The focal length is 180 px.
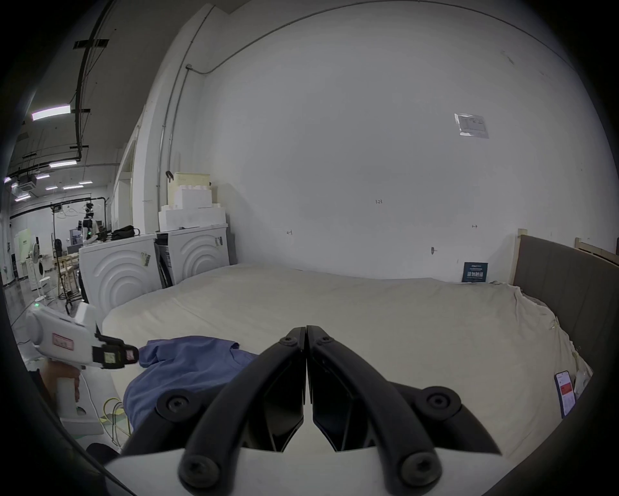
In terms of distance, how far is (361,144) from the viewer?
1.00 metres

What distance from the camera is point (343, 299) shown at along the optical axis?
2.550ft

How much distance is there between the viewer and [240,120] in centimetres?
140.2

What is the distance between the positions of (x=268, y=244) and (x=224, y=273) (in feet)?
1.43

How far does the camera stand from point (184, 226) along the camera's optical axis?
3.791ft

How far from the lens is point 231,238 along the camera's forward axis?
167.3 cm

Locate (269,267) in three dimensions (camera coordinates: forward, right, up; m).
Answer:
(1.336, -0.301, -0.141)

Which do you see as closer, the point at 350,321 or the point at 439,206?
the point at 350,321

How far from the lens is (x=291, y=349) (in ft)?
0.26

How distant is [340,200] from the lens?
1.14 metres

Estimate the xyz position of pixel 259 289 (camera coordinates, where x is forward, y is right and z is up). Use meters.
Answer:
(0.918, -0.262, -0.211)

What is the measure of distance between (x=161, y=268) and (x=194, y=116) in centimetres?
204.3

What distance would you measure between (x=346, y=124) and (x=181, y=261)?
4.853ft

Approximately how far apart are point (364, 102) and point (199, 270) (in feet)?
5.54

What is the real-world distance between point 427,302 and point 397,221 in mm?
518

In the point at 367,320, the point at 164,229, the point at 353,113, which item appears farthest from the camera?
the point at 164,229

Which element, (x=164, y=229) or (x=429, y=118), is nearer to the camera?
(x=429, y=118)

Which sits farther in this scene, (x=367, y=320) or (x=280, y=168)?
(x=280, y=168)

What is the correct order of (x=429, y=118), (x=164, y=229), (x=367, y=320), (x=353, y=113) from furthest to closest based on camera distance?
(x=164, y=229)
(x=353, y=113)
(x=429, y=118)
(x=367, y=320)

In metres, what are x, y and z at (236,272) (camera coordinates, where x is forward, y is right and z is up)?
(1.201, -0.510, -0.165)

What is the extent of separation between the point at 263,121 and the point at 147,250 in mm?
1340

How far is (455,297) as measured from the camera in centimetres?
65.9

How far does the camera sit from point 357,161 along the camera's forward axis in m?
1.04
